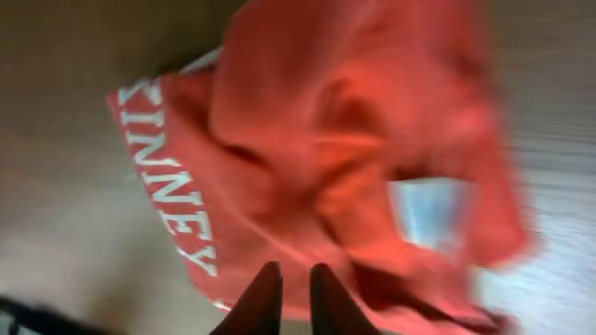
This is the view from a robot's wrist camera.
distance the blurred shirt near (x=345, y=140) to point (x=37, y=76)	283 millimeters
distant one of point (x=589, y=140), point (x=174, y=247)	Point (x=174, y=247)
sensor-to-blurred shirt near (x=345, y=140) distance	149 millimeters
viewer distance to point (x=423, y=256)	162 millimeters
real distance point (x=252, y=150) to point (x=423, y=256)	108 millimeters
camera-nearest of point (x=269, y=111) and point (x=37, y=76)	Point (x=269, y=111)
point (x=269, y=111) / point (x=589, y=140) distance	155 millimeters
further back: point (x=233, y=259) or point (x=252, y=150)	Point (x=233, y=259)
